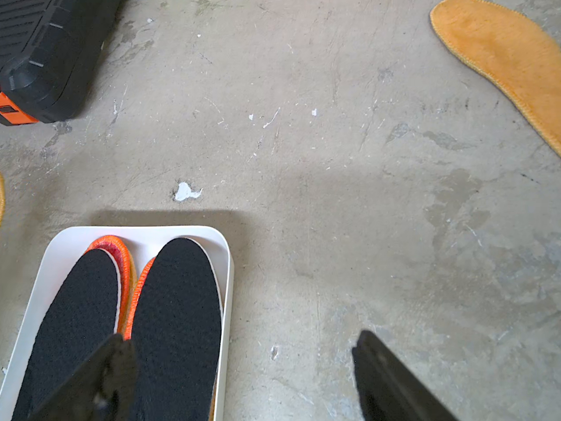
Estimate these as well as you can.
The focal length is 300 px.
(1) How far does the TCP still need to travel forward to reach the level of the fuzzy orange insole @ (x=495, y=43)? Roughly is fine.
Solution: About 0.26 metres
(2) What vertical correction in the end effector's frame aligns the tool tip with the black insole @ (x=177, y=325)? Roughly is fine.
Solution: Down: 0.11 metres
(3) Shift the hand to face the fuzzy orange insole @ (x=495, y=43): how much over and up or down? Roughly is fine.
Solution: Right: 0.26 metres and up: 0.07 metres
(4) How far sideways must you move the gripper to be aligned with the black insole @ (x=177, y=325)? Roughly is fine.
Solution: Left: 0.05 metres
